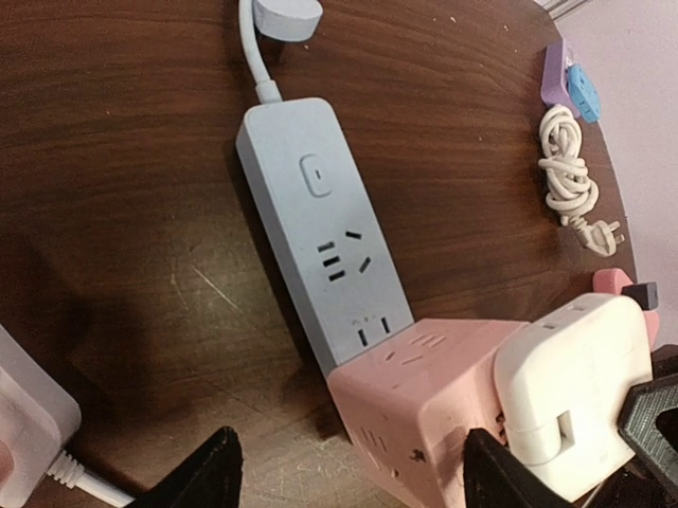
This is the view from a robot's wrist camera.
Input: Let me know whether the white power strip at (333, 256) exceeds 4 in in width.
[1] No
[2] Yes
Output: 1
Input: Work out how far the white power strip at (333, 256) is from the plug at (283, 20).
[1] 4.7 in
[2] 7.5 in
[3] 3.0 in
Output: 1
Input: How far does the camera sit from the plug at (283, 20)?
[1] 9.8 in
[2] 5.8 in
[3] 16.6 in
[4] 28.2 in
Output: 2
